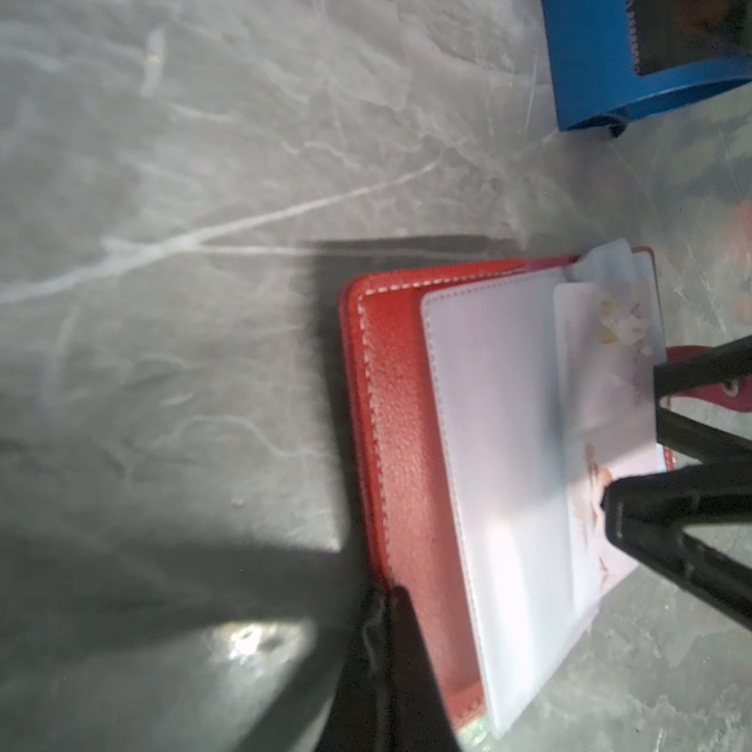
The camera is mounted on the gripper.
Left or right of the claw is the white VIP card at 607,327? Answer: Right.
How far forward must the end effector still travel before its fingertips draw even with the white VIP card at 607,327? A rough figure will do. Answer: 0.07 m.
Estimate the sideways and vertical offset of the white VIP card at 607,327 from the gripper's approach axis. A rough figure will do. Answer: Right: 0.07 m, up: 0.03 m.
